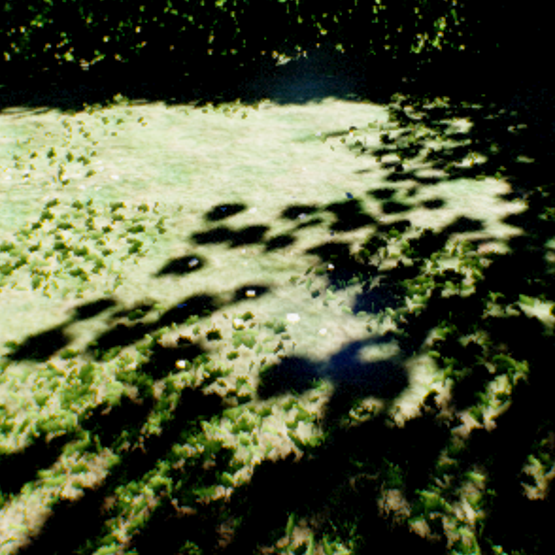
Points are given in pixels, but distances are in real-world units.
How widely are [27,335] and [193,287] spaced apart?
1.30 meters

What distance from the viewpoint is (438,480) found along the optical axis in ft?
11.1

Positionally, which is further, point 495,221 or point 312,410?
point 495,221

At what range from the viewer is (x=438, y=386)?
3.95 metres

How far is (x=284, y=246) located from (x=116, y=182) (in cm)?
258

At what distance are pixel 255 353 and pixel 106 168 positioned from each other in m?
4.02

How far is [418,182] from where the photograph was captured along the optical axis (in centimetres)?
656

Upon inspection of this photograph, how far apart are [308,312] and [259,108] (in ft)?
17.5

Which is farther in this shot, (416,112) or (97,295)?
(416,112)

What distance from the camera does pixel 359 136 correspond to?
7.88 metres

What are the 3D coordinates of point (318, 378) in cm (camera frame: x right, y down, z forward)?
(28, 63, 409)

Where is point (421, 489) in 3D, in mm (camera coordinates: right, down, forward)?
(776, 1099, 3355)

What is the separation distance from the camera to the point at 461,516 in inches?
126

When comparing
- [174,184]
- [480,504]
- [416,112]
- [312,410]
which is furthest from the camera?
[416,112]

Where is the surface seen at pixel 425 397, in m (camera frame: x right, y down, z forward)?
(0.91, 0.71, 3.77)

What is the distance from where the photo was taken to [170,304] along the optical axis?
16.5 ft

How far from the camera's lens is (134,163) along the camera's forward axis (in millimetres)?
7457

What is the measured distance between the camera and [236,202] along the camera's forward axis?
21.0 ft

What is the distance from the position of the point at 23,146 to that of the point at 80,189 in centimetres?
217

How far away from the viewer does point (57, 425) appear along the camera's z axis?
160 inches

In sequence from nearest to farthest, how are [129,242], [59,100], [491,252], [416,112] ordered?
[491,252] → [129,242] → [416,112] → [59,100]

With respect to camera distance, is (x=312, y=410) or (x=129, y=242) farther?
(x=129, y=242)

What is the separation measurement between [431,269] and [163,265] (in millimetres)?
2364
